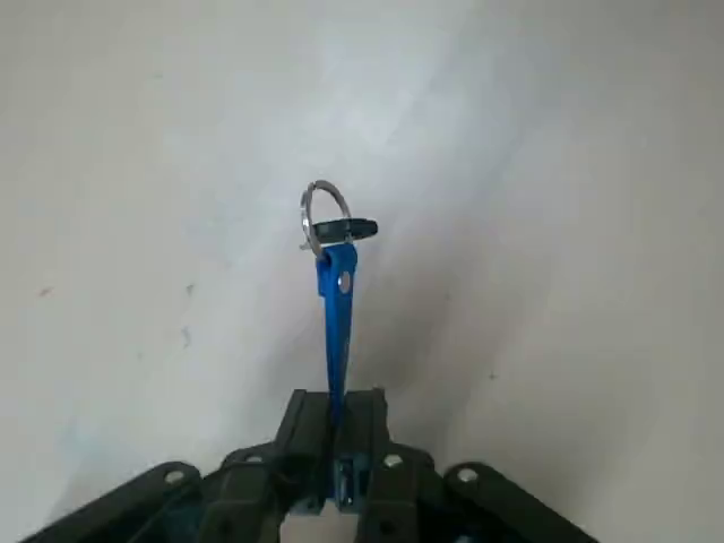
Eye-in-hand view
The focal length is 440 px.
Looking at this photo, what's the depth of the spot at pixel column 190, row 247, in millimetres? It's roughly 290 mm from the lens.
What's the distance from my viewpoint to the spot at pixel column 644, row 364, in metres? That's 0.300 m.
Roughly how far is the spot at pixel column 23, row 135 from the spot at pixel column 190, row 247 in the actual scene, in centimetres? It comes to 12.7 cm.
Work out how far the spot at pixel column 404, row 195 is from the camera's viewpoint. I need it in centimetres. I'd say 28.3 cm.
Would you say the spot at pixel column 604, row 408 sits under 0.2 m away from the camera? No.
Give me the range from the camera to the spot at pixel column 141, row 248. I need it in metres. Maybe 0.291 m.
